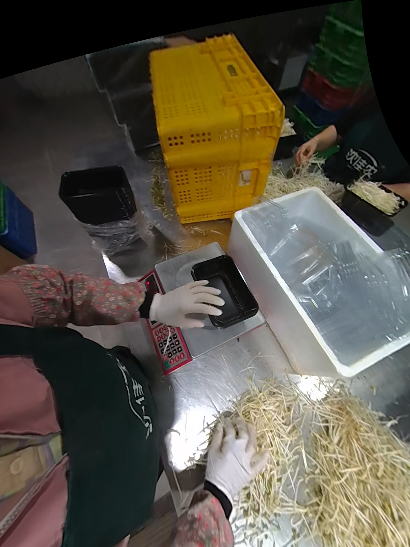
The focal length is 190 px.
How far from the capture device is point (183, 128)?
1.580 ft

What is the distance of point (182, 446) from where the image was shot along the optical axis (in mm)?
474

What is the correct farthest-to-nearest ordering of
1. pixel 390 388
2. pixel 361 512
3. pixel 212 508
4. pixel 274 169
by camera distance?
pixel 274 169 > pixel 390 388 > pixel 361 512 > pixel 212 508

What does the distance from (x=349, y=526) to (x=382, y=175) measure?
106.2cm

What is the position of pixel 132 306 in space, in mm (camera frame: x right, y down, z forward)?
(-147, 66, 386)

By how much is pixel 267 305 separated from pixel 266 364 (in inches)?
6.72

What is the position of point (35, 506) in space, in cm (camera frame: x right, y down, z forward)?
(-14.4, 19.8, 16.2)

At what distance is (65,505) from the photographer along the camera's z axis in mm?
175

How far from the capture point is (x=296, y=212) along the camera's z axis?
27.58 inches

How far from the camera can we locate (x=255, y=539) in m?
0.405

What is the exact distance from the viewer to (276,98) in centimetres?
47.0

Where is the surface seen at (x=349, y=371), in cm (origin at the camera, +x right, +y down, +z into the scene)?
(28.9, 19.7, 38.0)

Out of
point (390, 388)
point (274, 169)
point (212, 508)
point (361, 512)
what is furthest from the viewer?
point (274, 169)

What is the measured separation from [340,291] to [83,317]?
60.7 centimetres

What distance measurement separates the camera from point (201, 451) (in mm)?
469

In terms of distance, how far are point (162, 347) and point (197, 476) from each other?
0.299 metres

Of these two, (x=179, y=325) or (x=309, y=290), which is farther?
(x=309, y=290)

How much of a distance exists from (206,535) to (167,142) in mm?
811

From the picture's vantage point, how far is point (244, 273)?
0.640m

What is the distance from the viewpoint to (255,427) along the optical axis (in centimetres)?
46.2

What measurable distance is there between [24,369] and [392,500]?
0.677m

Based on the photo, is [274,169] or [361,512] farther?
[274,169]
